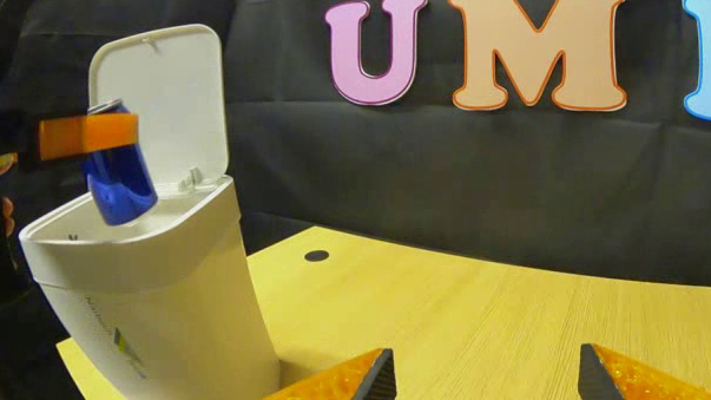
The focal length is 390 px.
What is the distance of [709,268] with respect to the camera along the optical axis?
18.95 inches

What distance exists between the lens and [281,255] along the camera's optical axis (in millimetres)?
844

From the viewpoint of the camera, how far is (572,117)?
1.960 ft

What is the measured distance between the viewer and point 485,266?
693 mm

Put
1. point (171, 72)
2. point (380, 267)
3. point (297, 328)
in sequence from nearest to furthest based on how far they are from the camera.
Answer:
point (171, 72) → point (297, 328) → point (380, 267)

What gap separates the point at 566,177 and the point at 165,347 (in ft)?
2.22

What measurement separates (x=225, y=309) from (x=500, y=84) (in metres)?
0.63

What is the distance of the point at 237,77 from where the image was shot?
1153mm

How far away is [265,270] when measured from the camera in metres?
0.78

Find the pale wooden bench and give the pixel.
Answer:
(537,369)

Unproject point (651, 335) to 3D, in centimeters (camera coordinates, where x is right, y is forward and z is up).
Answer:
(40.1, 39.5, -22.1)

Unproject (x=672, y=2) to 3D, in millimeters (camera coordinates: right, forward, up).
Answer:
(512, 431, 422)

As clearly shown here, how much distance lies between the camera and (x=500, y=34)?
64.7 centimetres

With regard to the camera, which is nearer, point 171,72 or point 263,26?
point 171,72

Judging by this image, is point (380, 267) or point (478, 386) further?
point (380, 267)

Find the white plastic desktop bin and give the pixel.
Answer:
(146, 299)

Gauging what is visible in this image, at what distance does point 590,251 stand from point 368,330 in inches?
17.55

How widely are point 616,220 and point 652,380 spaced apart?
62.5cm

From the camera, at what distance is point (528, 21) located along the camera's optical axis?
23.90 inches
